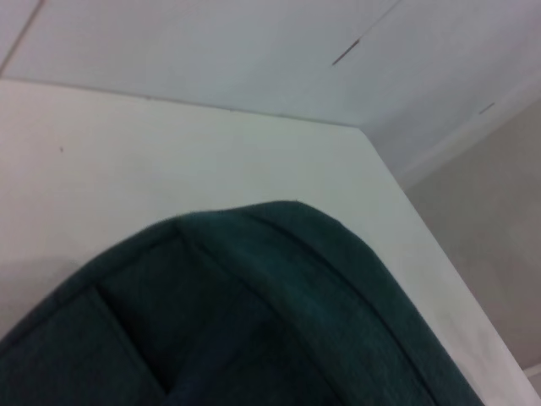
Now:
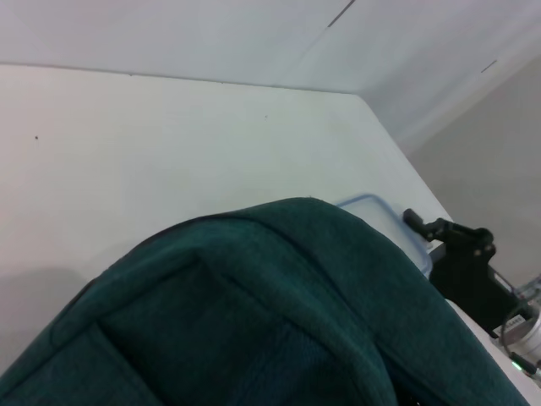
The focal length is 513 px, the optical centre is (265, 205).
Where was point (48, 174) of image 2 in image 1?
[69, 182]
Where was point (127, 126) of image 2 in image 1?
[142, 144]
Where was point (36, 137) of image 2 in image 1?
[60, 148]
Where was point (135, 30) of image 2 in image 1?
[156, 58]
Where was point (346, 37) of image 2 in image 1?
[349, 74]
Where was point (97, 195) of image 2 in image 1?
[111, 204]
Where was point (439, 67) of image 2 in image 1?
[439, 107]
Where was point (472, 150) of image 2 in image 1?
[470, 189]
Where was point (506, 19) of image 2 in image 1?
[504, 66]
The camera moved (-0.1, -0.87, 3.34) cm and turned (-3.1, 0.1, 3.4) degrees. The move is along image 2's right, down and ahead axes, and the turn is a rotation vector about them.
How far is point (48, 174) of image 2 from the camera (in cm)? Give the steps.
Same point in image 1: (69, 182)
Lens distortion: small
With the camera's turn undone = (69, 182) rotated by (3.1, -0.1, -3.4) degrees = (65, 166)
Parallax in x = 65 - 48 = 17 px
Pixels from centre = 65 - 265 = -200 px
Depth = (focal length * move right - pixels from centre * move ahead) / parallax = (513 * (-0.1) - (-200) * 3.34) / 17 = (-51.3 - (-668)) / 17 = 616.7 / 17 = 36.3 cm
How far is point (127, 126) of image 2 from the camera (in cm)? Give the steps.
Same point in image 1: (142, 144)
Lens distortion: small
With the camera's turn undone = (142, 144) rotated by (3.1, -0.1, -3.4) degrees = (136, 123)
Parallax in x = 136 - 127 = 9 px, too small to triangulate
Depth ~ 43.9 cm
